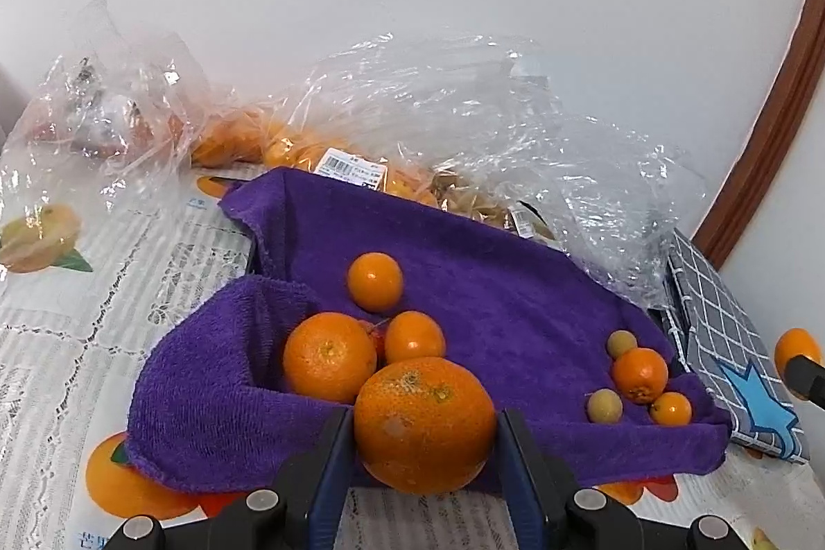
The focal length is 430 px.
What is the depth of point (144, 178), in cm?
23.1
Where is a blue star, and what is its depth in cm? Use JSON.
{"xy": [768, 412], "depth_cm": 35.8}
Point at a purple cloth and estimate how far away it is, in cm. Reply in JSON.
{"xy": [521, 318], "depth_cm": 31.9}
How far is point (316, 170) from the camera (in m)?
0.351
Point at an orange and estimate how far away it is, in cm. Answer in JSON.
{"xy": [425, 422], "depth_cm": 10.7}
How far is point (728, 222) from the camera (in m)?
0.622
